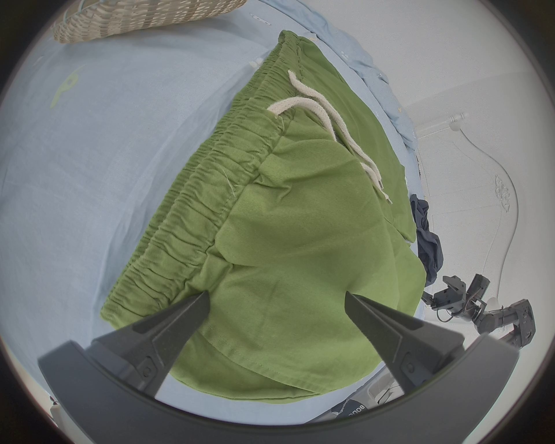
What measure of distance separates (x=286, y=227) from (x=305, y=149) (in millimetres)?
49

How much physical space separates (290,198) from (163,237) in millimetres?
72

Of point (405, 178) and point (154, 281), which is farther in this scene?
point (405, 178)

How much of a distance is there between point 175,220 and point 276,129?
0.081m

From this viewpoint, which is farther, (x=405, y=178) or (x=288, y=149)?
(x=405, y=178)

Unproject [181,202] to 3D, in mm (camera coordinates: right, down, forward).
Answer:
(-51, -10, 71)

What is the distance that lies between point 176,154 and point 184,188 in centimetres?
2.6

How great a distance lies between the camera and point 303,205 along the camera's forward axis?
3.28 inches

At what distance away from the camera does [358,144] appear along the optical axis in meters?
0.181

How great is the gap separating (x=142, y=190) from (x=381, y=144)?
0.364m

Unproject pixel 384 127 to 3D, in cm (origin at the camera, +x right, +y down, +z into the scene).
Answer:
(35.1, -31.3, 37.4)

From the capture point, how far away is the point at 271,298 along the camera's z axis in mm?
85

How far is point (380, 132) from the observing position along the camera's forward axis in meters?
0.251

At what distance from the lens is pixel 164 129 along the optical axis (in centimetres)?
7.3

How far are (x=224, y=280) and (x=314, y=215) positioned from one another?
63 millimetres

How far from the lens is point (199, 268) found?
7.4cm

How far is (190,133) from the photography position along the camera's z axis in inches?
3.23

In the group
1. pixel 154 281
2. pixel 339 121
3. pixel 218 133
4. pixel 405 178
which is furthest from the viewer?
pixel 405 178

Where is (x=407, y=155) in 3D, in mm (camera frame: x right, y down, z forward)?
(660, -341, 570)

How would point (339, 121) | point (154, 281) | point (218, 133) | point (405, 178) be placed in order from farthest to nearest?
1. point (405, 178)
2. point (339, 121)
3. point (218, 133)
4. point (154, 281)

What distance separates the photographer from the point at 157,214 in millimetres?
69

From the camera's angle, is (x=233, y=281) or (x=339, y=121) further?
(x=339, y=121)

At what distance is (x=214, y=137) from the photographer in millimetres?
86
